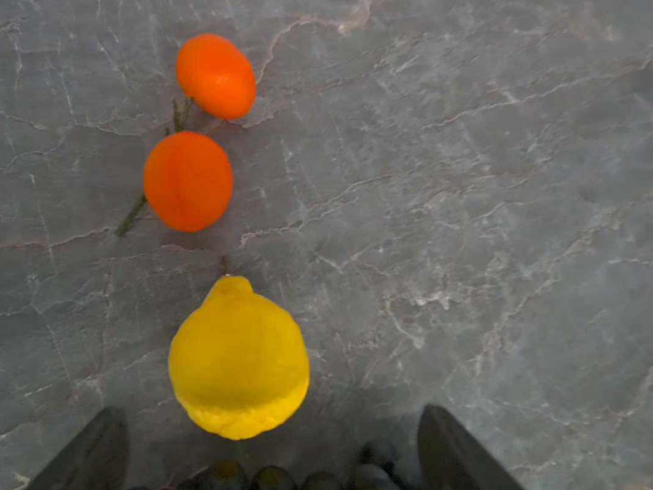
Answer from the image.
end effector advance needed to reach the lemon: 41 mm
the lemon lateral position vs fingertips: left 13 mm
